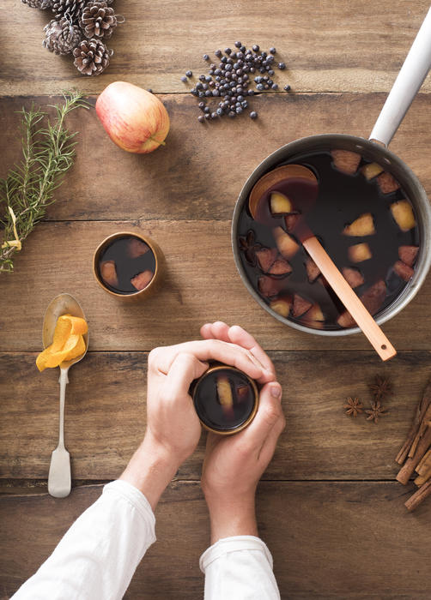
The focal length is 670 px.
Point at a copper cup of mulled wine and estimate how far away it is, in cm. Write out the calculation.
Pixel: (128, 265)
Edge pixels: (94, 253), (161, 278)
Apparent span = √((161 − 94)² + (278 − 253)²) = 72 px
Real span ≈ 7.2 cm
Depth = focal length × real span ÷ apparent span = 670 × 7.2 ÷ 72 = 67.0 cm
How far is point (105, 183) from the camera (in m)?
0.700
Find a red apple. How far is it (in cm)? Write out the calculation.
Pixel: (132, 117)
Edge pixels: (103, 90), (163, 145)
Apparent span = √((163 − 103)² + (145 − 90)²) = 81 px
Real span ≈ 8.1 cm
Depth = focal length × real span ÷ apparent span = 670 × 8.1 ÷ 81 = 67.0 cm
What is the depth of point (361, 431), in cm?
69.1
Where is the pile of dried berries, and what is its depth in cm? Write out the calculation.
Pixel: (235, 81)
Edge pixels: (198, 105), (276, 53)
Apparent span = √((276 − 198)² + (105 − 53)²) = 94 px
Real span ≈ 9.7 cm
Depth = focal length × real span ÷ apparent span = 670 × 9.7 ÷ 94 = 69.1 cm
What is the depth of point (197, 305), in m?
0.697
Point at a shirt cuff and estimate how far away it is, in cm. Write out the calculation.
Pixel: (233, 548)
Edge pixels: (202, 555), (265, 544)
Apparent span = √((265 − 202)² + (555 − 544)²) = 64 px
Real span ≈ 6.3 cm
Depth = focal length × real span ÷ apparent span = 670 × 6.3 ÷ 64 = 66.0 cm
